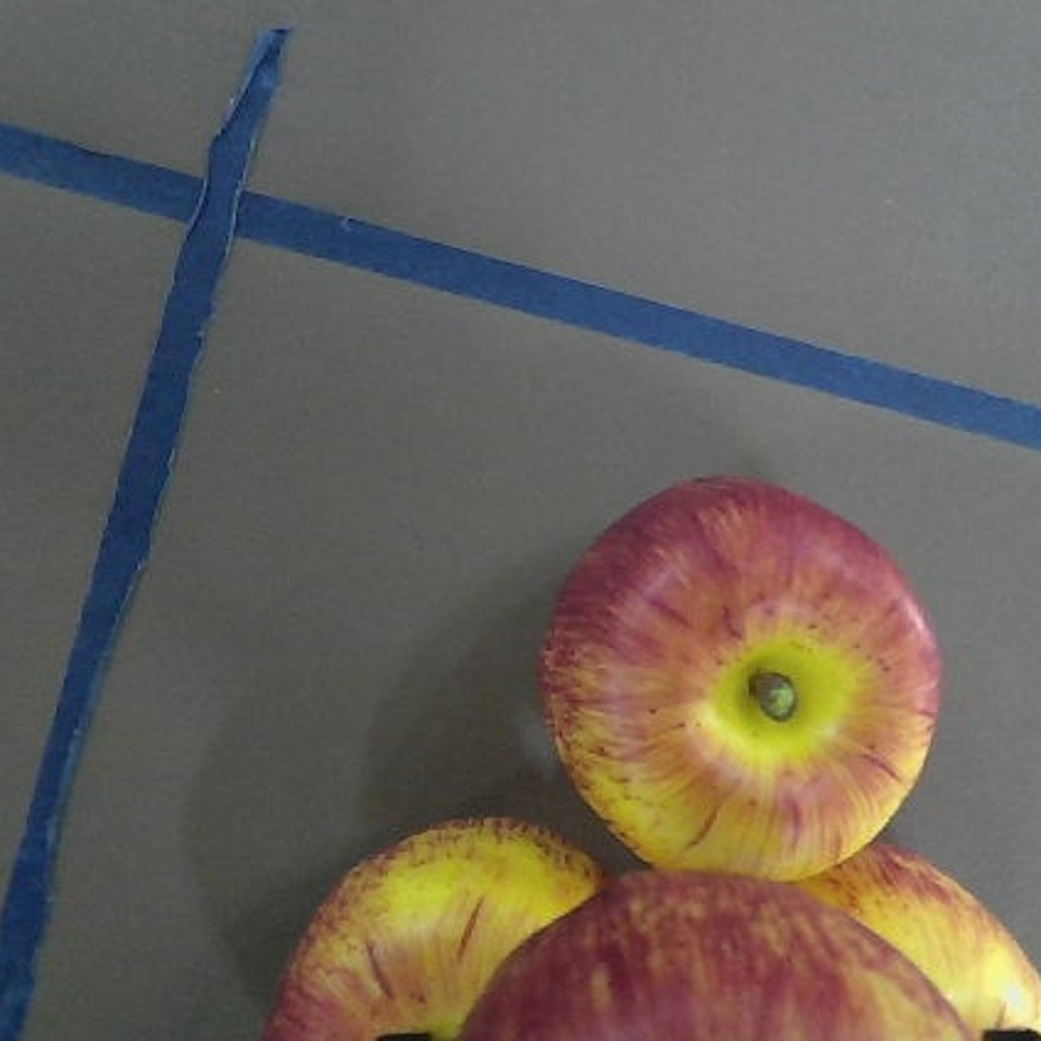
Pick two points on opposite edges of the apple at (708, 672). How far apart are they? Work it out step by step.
True size ≈ 7.0 cm
Edges: (544, 656), (937, 696)
Apparent size = sqrt((937 - 544)^2 + (696 - 656)^2) = 395 px
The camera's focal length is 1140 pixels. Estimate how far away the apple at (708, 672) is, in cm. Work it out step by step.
Depth = focal length * true size / apparent size = 1140 * 7.0 / 395 = 20.2 cm
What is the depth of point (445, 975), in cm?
18.9
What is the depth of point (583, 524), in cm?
24.7
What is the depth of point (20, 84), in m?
0.23
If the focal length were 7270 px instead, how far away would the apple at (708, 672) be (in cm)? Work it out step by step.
Depth = focal length * true size / apparent size = 7270 * 7.0 / 395 = 128.8 cm
